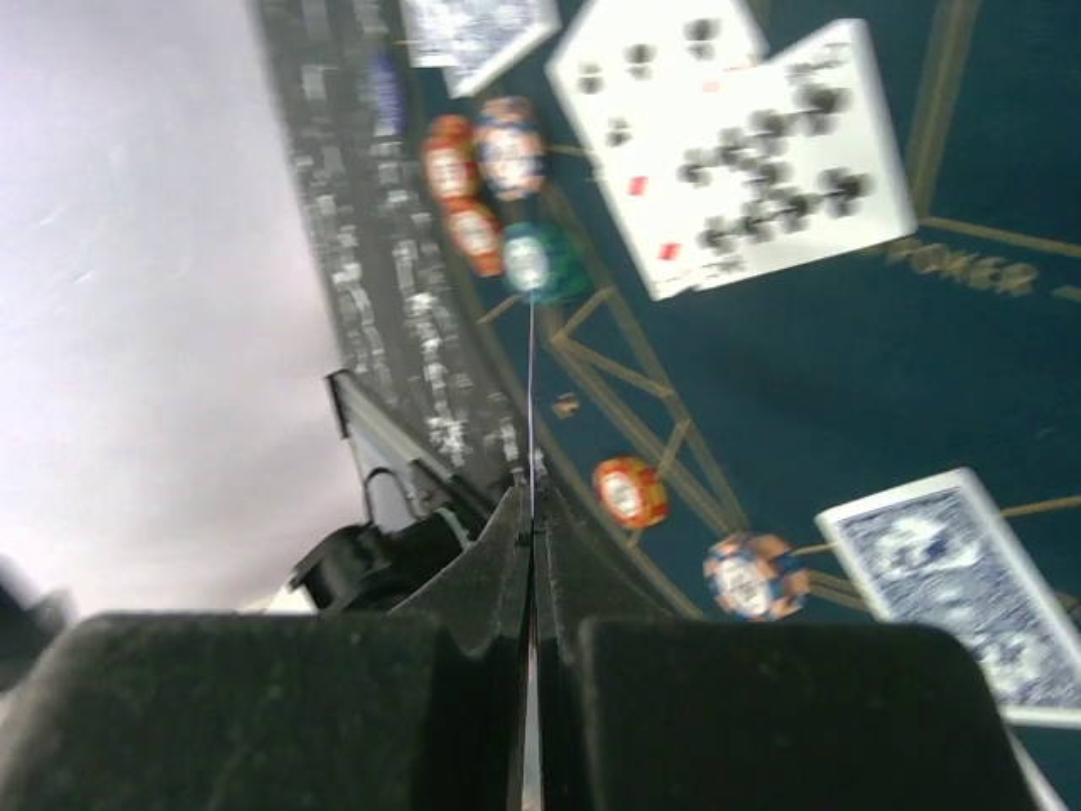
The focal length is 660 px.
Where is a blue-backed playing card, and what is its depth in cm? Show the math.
Position in the image: (933, 556)
Endpoints: (890, 491), (1044, 725)
Size in the image = sqrt((1044 - 890)^2 + (725 - 491)^2) = 280 px
Physical size: about 8.9 cm
Depth = focal length * physical size / size in the image = 660 * 8.9 / 280 = 21.0 cm
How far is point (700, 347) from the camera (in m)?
0.281
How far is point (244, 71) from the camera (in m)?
0.625
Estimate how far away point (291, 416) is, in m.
0.808
